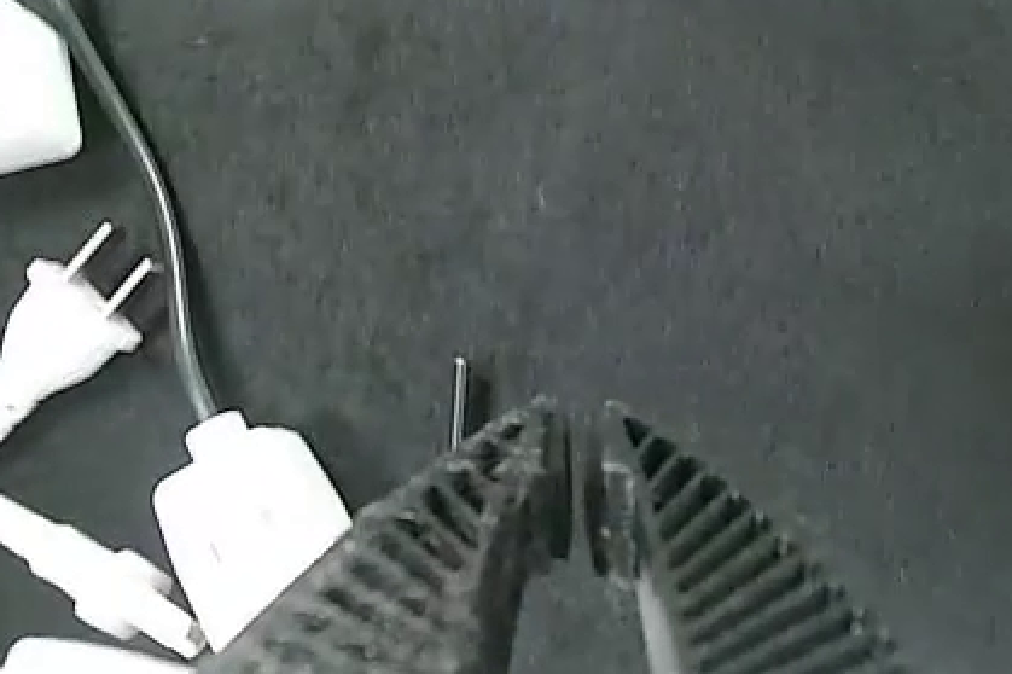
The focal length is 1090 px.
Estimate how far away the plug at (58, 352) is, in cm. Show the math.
Physical size ≈ 2.2 cm
Edges: (19, 296), (80, 383)
Size in pixels = √((80 - 19)² + (383 - 296)²) = 106 px
Depth = focal length × physical size / size in pixels = 1090 × 2.2 / 106 = 22.6 cm
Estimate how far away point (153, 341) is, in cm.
23.6
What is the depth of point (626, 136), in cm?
23.8
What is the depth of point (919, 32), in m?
0.239
